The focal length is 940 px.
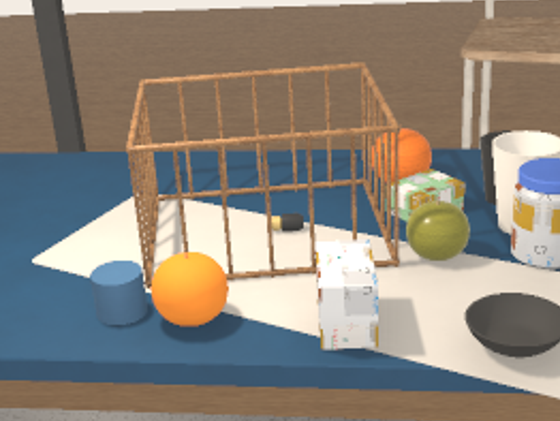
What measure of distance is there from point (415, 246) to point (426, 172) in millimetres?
190

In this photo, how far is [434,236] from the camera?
106.5cm

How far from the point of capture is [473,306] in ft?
3.125

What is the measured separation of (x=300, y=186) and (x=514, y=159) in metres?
0.319

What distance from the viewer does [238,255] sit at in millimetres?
1145

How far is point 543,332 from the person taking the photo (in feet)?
3.090

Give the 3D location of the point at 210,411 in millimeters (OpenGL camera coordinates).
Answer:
(-152, -441, -2051)

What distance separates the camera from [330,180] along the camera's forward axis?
1307 millimetres

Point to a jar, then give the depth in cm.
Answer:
(548,212), 103.6 cm

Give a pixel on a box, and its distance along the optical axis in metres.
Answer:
(347, 295), 0.920 metres

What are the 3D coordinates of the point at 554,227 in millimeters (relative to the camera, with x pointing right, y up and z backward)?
(303, -19, -1042)

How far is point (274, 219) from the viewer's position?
118.6 cm

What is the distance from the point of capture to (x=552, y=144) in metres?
1.149

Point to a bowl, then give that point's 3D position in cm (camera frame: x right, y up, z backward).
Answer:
(516, 323), at (24.1, -11.6, -96.1)

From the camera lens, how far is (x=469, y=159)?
1.380 m
